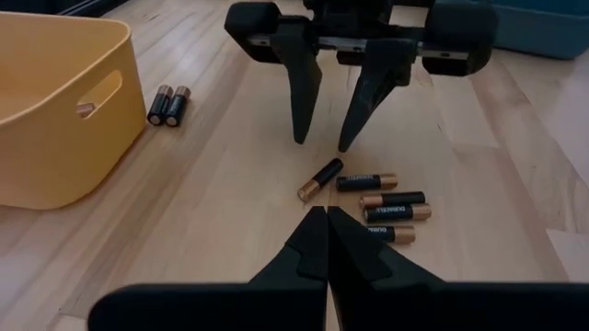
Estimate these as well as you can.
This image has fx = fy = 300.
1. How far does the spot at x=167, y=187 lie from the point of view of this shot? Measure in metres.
0.216 m
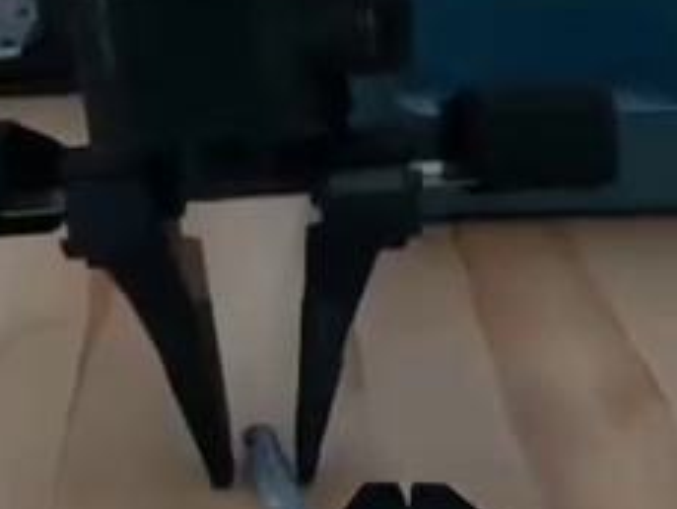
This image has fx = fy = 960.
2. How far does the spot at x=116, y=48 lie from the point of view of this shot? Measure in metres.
0.195 m
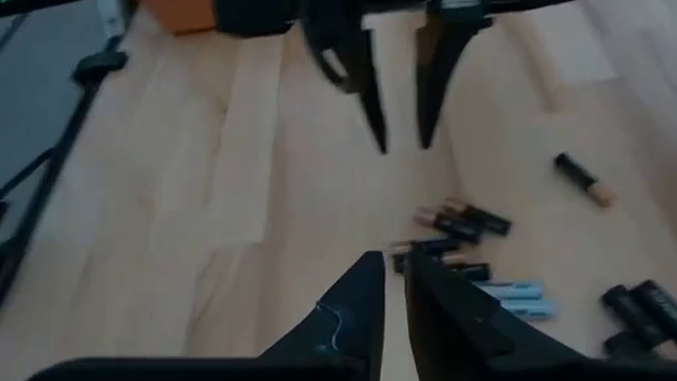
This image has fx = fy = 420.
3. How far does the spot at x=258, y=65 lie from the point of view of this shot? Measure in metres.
0.413 m
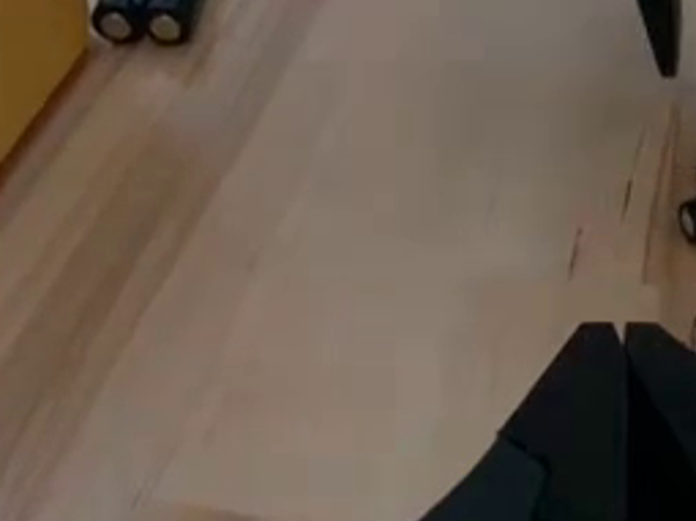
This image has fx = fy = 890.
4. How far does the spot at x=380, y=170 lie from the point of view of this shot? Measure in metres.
0.226 m
